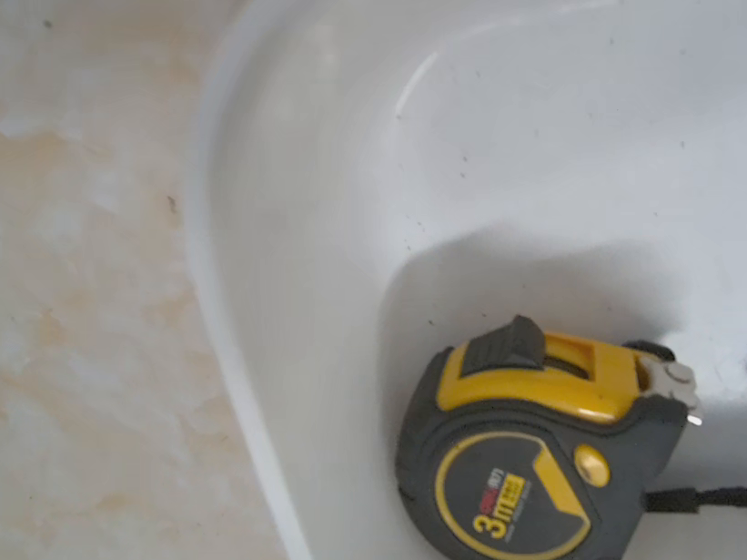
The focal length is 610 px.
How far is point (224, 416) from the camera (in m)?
0.205
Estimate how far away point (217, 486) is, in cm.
21.9
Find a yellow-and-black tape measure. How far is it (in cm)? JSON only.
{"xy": [544, 421], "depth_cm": 13.5}
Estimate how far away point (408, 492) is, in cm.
15.1
